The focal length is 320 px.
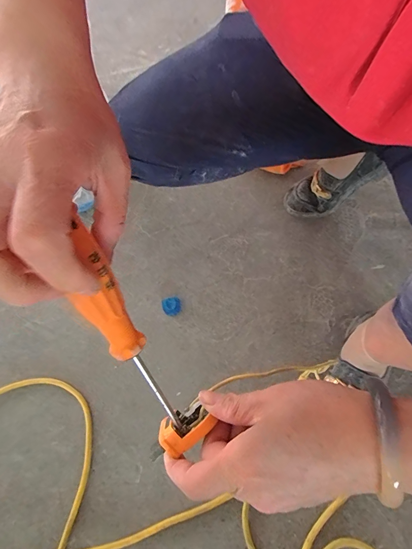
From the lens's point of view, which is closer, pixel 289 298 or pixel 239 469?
pixel 239 469

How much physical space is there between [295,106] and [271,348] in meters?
0.372

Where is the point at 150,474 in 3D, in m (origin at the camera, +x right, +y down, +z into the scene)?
(-0.083, 0.302, 0.481)

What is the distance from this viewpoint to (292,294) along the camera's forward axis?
23.50 inches

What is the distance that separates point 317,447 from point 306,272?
46.9 centimetres

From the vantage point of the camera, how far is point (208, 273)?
2.050ft

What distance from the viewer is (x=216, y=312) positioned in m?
0.589

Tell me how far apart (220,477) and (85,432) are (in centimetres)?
40.1

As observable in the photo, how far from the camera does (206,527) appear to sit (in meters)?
0.443

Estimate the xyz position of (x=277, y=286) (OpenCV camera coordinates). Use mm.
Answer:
(135, 23, 606)

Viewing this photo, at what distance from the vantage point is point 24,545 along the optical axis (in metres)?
0.452

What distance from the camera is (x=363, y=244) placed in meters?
0.637

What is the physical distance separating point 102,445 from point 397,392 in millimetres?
468

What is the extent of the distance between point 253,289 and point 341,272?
6.63 inches

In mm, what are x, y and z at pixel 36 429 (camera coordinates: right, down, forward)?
(-268, 247, 509)

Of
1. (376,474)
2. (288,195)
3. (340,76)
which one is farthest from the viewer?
(288,195)

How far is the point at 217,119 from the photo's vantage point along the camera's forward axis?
432mm

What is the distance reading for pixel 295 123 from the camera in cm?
43.6

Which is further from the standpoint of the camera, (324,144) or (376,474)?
(324,144)

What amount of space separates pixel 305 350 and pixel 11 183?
0.512m

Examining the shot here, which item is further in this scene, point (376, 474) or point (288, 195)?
point (288, 195)

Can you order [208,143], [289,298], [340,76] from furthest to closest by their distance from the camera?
[289,298] > [208,143] > [340,76]

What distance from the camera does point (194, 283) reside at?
0.613 metres
